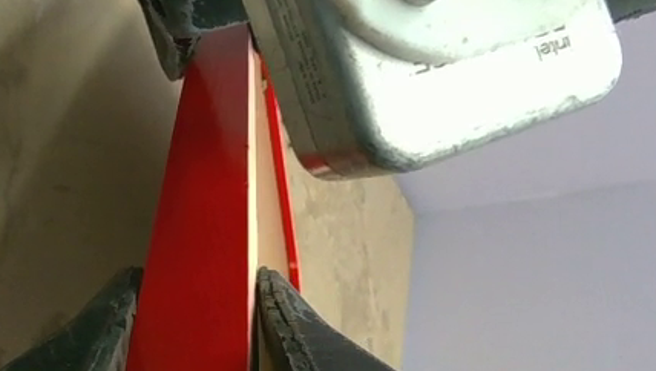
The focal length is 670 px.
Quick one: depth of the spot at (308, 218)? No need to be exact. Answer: That's 72 centimeters.
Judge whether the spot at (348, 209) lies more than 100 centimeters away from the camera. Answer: Nope.
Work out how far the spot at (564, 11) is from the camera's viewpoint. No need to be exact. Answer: Its depth is about 9 centimeters.
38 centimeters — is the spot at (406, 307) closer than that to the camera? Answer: Nope.
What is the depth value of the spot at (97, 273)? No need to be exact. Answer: Its depth is about 42 centimeters.
